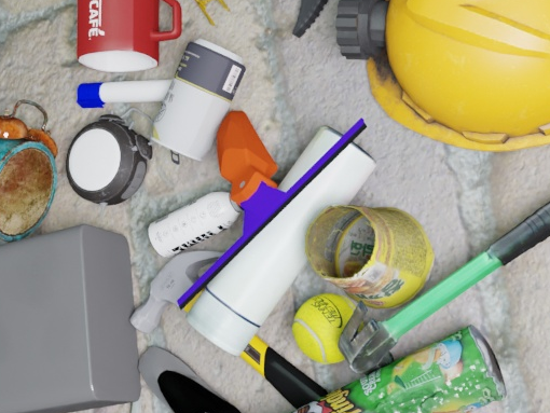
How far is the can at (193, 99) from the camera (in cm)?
102.1
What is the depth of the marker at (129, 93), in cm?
108.1
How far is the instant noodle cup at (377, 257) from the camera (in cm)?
90.1
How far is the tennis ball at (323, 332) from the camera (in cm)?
93.2
